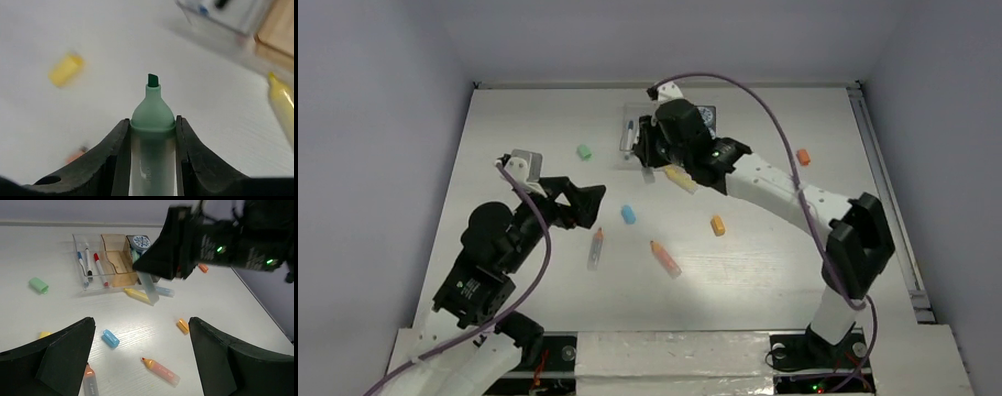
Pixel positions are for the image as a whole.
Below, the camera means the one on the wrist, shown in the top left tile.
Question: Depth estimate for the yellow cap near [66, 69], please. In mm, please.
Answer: 366

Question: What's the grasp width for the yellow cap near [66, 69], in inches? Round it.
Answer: 1

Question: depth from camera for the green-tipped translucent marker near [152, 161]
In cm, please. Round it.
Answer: 14

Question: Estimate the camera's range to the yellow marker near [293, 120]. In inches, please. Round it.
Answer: 12

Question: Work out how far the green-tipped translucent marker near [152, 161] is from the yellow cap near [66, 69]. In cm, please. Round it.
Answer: 26

